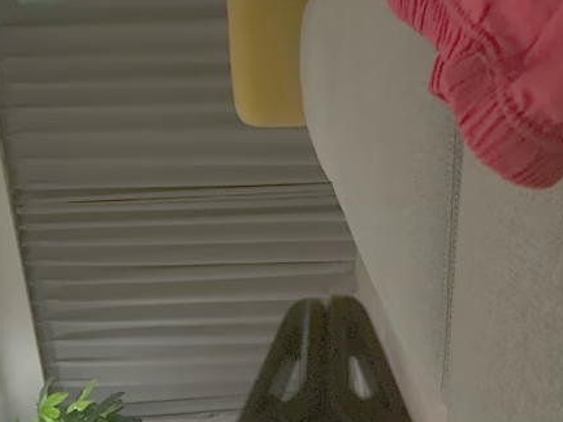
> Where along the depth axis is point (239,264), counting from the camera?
The depth is 156.9 in.
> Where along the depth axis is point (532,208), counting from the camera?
The depth is 10.3 in.
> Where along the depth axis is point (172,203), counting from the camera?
The depth is 152.7 in.
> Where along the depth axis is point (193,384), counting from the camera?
The depth is 166.3 in.
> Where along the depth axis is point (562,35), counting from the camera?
The depth is 5.3 in.
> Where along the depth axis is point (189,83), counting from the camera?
The depth is 145.3 in.
